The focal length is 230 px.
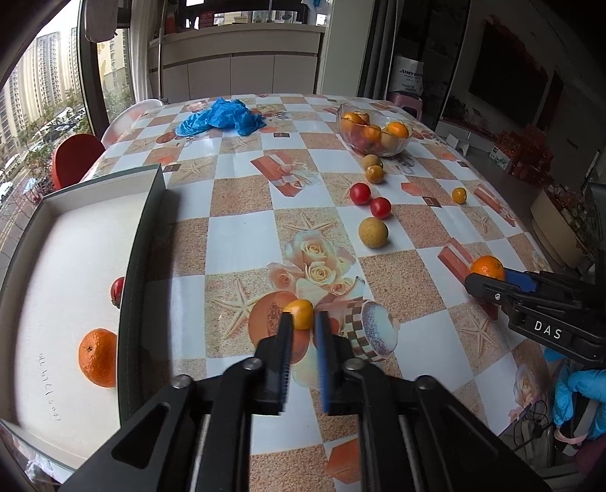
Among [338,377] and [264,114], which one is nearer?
[338,377]

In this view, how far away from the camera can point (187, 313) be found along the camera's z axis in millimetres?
150

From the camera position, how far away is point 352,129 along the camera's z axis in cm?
28.8

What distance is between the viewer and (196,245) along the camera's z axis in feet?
0.617

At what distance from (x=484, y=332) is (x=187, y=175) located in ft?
1.209

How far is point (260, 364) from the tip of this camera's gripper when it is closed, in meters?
0.055

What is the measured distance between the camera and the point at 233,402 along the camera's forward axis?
0.057m

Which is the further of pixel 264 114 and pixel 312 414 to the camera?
pixel 264 114

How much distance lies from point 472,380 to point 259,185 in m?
0.280

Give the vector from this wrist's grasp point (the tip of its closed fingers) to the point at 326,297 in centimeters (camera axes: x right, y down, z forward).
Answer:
(1.6, -0.6, 4.1)

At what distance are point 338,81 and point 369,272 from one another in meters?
1.577

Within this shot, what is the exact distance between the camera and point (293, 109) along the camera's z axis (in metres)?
0.437

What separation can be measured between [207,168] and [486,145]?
3264 mm

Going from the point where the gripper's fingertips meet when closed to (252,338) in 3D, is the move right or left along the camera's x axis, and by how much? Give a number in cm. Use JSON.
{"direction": "left", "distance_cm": 3.5}

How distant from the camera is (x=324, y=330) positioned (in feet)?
0.345

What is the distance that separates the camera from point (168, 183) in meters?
0.241

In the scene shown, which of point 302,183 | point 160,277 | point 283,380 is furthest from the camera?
point 302,183

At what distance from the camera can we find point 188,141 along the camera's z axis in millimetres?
315

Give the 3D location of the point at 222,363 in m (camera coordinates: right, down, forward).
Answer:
(-0.053, 0.067, 0.133)

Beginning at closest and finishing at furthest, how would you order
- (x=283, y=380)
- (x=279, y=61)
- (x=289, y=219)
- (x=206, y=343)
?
1. (x=283, y=380)
2. (x=206, y=343)
3. (x=289, y=219)
4. (x=279, y=61)

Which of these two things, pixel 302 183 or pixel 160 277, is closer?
pixel 160 277

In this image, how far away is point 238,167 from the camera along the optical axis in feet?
0.878

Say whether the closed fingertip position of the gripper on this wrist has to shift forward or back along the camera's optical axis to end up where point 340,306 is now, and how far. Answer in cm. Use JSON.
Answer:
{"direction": "forward", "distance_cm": 3.8}

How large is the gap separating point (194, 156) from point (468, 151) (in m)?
2.929

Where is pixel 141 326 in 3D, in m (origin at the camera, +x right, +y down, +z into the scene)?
(-0.121, 0.050, 0.136)

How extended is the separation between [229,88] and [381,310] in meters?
1.664

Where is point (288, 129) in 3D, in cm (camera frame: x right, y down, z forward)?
(-2.9, -22.3, 35.8)
